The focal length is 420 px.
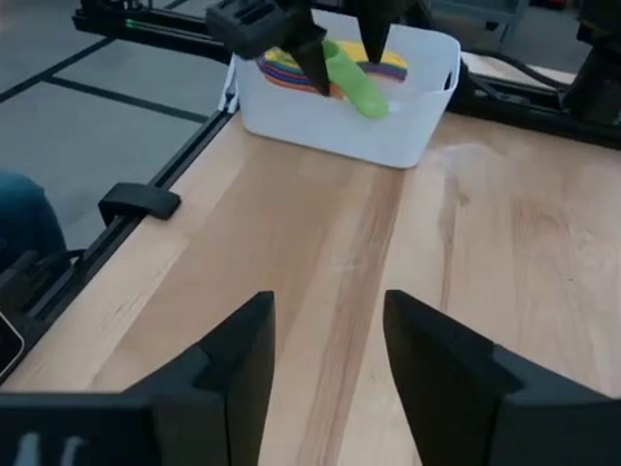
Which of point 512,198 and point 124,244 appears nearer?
point 124,244

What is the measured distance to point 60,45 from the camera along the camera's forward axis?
7.958 ft

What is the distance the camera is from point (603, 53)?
0.408 meters

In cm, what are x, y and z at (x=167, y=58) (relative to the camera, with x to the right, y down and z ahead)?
(-84.1, -102.4, 241.2)

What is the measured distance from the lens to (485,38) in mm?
2671

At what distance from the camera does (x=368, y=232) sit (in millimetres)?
321

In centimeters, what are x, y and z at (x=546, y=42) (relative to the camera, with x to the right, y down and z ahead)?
(153.8, -124.6, 279.5)

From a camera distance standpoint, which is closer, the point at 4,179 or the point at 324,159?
the point at 324,159

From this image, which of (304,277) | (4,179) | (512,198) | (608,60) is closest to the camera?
(304,277)

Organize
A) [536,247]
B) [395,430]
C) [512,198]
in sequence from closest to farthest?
[395,430]
[536,247]
[512,198]

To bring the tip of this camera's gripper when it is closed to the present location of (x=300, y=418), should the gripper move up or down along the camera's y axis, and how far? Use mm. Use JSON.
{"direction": "down", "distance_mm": 78}

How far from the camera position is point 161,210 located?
0.306 meters

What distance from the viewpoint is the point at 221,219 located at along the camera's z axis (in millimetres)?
315

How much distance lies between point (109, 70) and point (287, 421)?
252.2 cm

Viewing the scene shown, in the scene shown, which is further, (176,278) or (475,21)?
(475,21)

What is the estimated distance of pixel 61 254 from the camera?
0.265 metres

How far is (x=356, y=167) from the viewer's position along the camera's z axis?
37.8cm

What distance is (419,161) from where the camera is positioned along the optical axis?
0.394 m

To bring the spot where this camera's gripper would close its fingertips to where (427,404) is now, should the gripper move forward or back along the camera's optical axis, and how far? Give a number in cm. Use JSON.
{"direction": "back", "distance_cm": 2.8}

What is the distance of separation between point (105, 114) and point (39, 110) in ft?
1.038

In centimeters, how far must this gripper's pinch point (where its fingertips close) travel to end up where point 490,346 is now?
4.4

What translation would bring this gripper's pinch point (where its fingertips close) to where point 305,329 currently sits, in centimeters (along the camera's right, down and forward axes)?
(-0.8, 4.0, 14.6)

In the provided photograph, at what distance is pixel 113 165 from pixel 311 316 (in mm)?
1650

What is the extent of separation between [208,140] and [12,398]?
1.225 ft

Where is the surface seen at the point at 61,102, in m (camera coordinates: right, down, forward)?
(-1.218, -0.636, 1.972)

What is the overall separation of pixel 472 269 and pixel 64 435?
0.994 feet

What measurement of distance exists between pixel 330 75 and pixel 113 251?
215 mm
